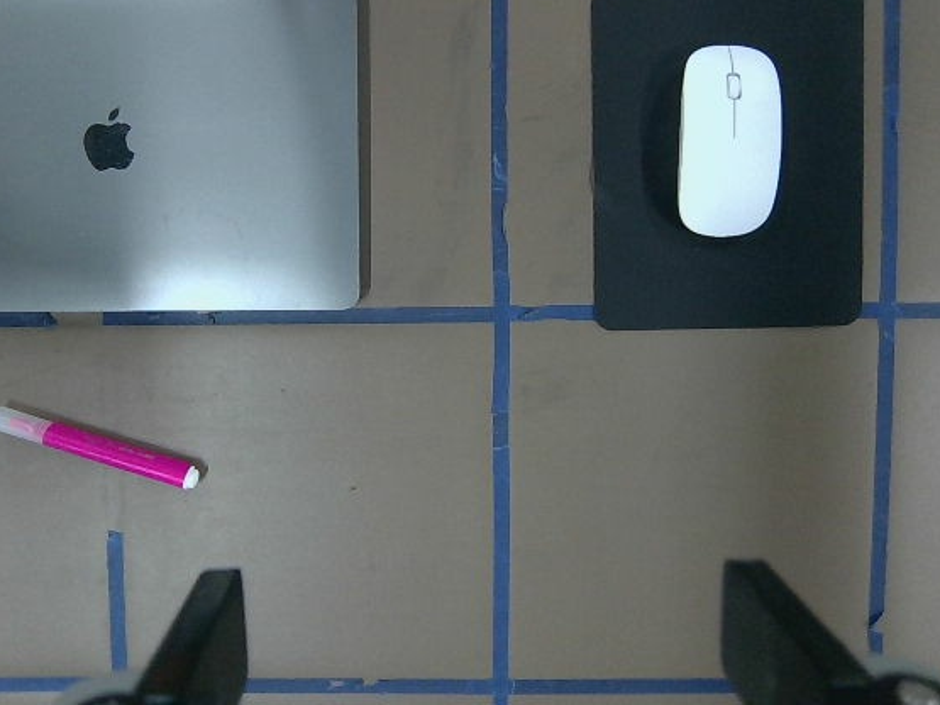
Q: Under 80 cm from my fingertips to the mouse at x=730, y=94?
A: Yes.
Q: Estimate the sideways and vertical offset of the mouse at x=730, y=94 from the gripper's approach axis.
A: Right 16.7 cm, then up 14.2 cm.
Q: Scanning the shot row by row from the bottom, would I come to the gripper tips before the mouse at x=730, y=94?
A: Yes.
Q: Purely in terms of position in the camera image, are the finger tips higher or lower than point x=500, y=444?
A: Lower.
